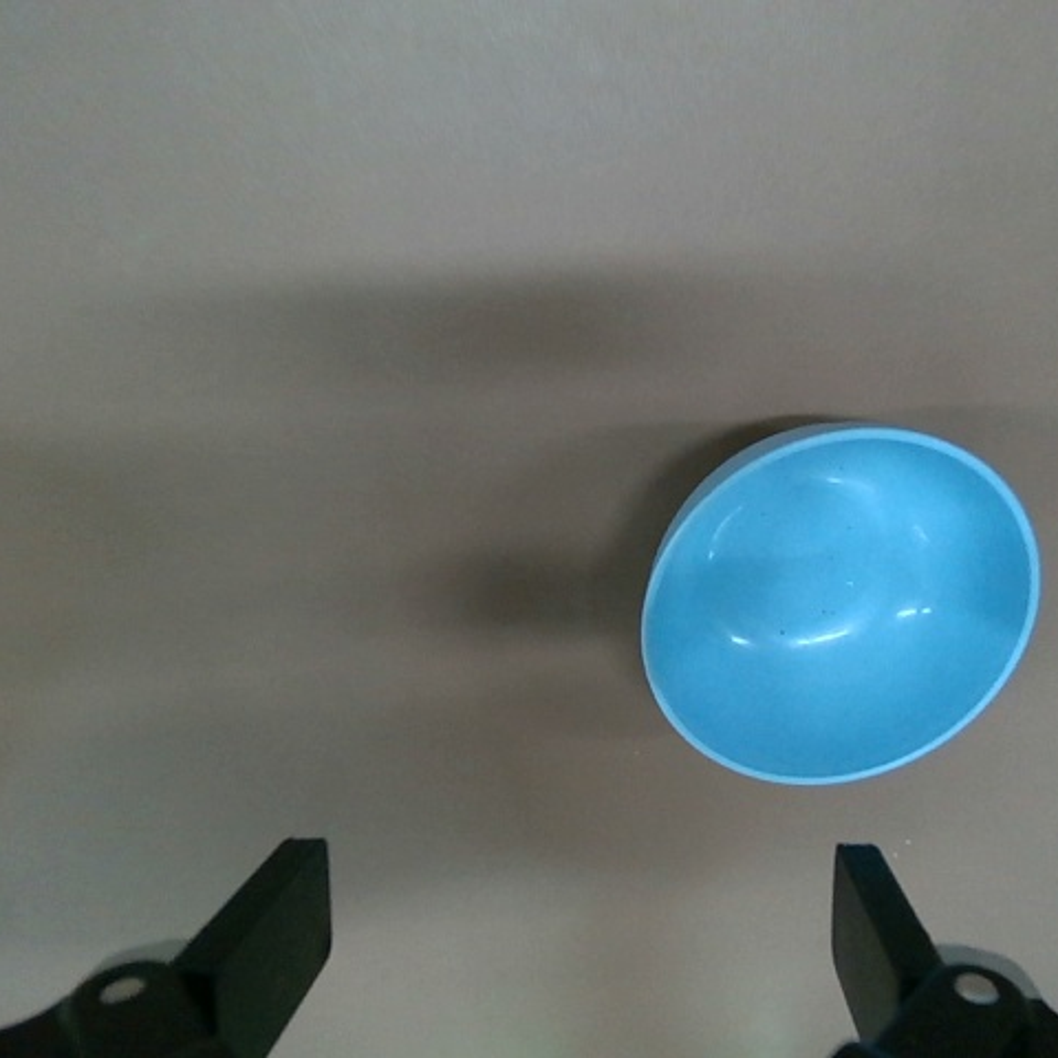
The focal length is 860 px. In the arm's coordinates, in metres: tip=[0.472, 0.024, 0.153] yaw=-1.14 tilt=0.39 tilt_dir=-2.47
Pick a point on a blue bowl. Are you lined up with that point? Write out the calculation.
Blue bowl: at (843, 602)
Spot straight below the gripper: (563, 504)
Gap right in the picture ~ 0.105 m
Gap up in the picture ~ -0.044 m
Picture right, in the arm's axes = (cos(yaw), sin(yaw)) = (cos(-1.14), sin(-1.14)) = (0.418, -0.909)
Picture up, in the arm's axes = (-sin(yaw), cos(yaw)) = (0.909, 0.418)
Move = gap right * picture right + gap up * picture up = 0.105 * (0.418, -0.909) + (-0.044) * (0.909, 0.418) = (0.004, -0.114) m
Target = tip + move = (0.472, 0.024) + (0.004, -0.114) = (0.476, -0.090) m
Length of the move = sqrt(0.004**2 + (-0.114)**2) = 0.114 m
Lined up (within 0.02 m)? 0.114 >= 0.02, so no
